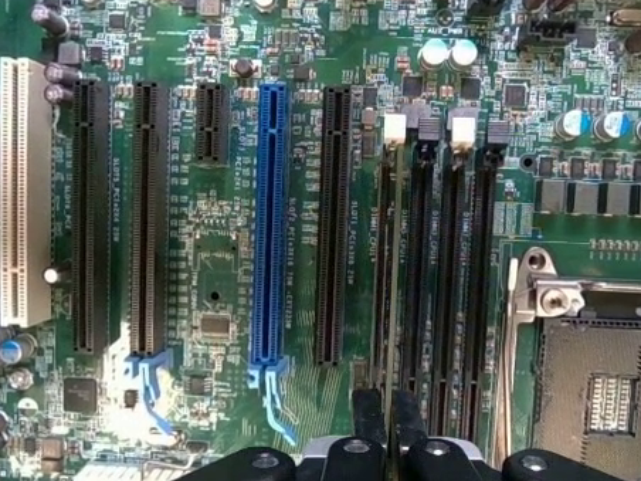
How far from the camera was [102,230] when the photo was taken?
188 mm

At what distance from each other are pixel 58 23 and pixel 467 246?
0.152 meters

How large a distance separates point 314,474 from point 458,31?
141 millimetres

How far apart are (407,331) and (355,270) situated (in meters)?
0.027

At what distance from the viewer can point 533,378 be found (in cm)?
18.3

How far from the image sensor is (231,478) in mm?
96

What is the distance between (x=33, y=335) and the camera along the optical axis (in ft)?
0.641

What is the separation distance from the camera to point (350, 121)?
17.8cm

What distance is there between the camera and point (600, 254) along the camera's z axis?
180 millimetres

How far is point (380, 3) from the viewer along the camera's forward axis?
181 mm

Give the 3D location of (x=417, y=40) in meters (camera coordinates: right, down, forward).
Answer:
(0.032, -0.065, 0.180)

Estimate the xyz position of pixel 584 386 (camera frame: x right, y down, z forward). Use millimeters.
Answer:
(88, 49, 181)

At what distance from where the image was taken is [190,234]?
7.46 inches

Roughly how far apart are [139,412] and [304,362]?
0.198 feet

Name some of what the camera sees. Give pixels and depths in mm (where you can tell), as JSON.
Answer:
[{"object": "ram", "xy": [394, 271]}, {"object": "processor socket", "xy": [610, 399], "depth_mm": 181}]
